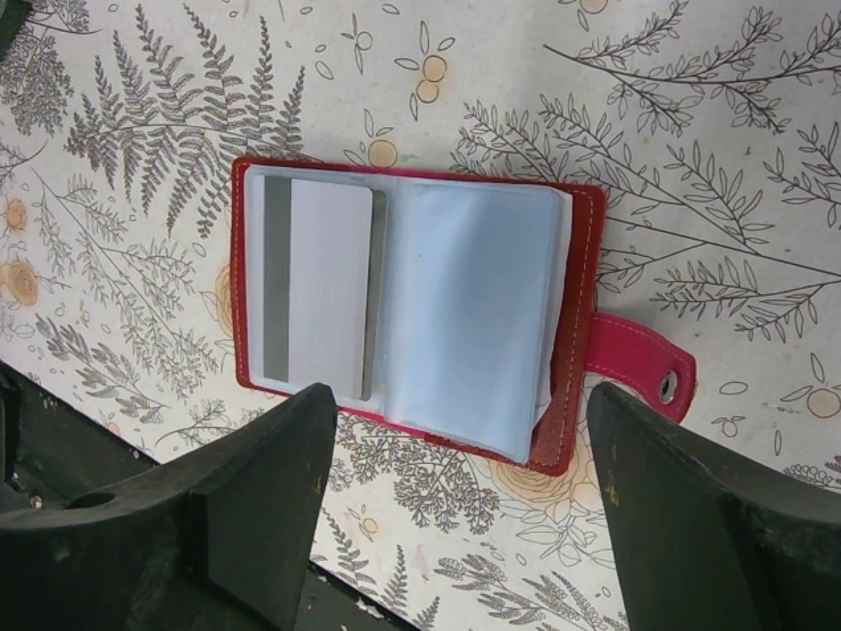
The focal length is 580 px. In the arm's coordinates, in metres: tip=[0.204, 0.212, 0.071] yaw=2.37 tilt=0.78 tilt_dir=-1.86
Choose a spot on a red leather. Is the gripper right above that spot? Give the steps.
Red leather: at (632, 354)
Spot straight below the gripper: (526, 350)
Offset right in the image ~ 0.034 m
Offset up in the image ~ 0.000 m
Image right, in the arm's axes = (cos(yaw), sin(yaw)) = (cos(2.37), sin(2.37)) = (-0.717, 0.697)
Image up, in the arm's axes = (-sin(yaw), cos(yaw)) = (-0.697, -0.717)
Move = offset right * image right + offset up * image up = 0.034 * (-0.717, 0.697) + 0.000 * (-0.697, -0.717) = (-0.024, 0.024) m
Target = tip + move = (0.204, 0.212) + (-0.024, 0.024) = (0.180, 0.236) m
Length of the move = sqrt((-0.024)**2 + 0.024**2) = 0.034 m
Lined up (within 0.02 m)? 0.034 >= 0.02, so no
